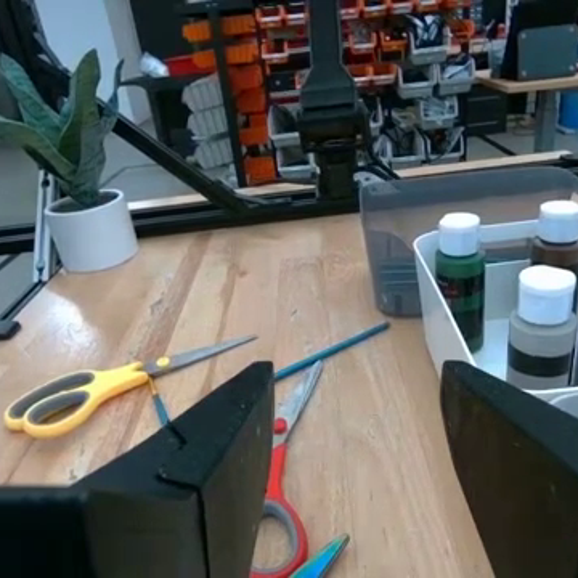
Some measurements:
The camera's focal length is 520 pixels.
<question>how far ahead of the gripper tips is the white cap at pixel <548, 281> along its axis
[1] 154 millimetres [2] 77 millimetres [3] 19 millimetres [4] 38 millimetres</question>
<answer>[1]</answer>
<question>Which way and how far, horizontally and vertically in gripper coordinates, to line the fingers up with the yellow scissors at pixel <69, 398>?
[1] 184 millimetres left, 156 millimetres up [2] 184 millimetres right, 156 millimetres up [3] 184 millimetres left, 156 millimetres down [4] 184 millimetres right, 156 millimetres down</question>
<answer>[3]</answer>
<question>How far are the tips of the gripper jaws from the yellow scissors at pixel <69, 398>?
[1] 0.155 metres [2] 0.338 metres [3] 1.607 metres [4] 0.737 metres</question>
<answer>[2]</answer>
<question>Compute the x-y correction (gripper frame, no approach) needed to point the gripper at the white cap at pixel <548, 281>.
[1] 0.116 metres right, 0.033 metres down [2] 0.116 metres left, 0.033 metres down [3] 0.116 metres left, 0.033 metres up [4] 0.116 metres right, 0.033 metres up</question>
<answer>[1]</answer>
